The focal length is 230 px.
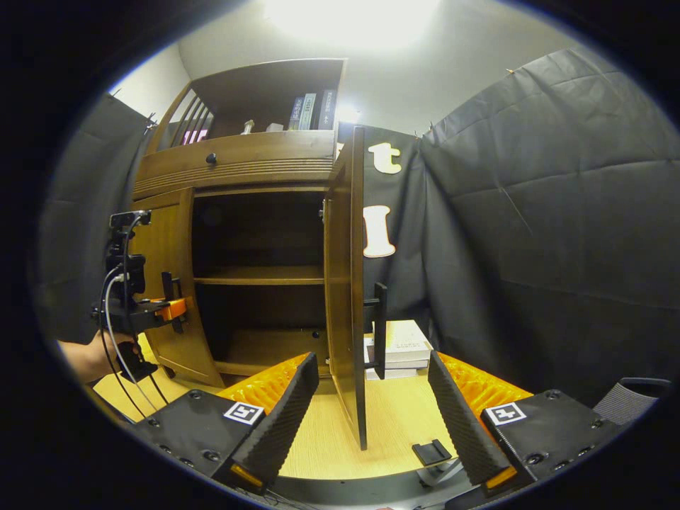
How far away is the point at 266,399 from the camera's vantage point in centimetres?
8.5

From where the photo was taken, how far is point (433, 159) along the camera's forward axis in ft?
3.796

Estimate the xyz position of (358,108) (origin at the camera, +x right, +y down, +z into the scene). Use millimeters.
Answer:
(80, -1237, 1358)

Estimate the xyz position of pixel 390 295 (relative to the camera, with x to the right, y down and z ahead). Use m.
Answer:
(0.280, 0.255, 1.232)

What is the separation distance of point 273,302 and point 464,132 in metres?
1.274

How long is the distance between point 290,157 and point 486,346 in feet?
3.457

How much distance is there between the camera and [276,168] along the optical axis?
0.467 meters

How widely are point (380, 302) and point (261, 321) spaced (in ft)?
2.606

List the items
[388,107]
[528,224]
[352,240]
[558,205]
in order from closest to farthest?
[352,240] < [558,205] < [528,224] < [388,107]

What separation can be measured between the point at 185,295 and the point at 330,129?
57.2 cm

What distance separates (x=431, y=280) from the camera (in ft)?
3.612

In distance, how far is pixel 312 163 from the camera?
47.6 centimetres

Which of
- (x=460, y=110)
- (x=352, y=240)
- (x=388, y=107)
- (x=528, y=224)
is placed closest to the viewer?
(x=352, y=240)

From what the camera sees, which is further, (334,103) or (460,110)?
(460,110)

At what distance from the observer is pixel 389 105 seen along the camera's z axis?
1.357m

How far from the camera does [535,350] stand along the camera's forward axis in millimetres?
505

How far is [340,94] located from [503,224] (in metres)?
0.746

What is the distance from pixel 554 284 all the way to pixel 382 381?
65.5 centimetres

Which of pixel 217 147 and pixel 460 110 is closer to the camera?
pixel 217 147

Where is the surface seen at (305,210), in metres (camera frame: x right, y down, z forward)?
(-0.139, -0.198, 0.881)

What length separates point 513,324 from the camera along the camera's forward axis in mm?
629

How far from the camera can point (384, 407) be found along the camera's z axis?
1.544ft

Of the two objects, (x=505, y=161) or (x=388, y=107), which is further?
(x=388, y=107)
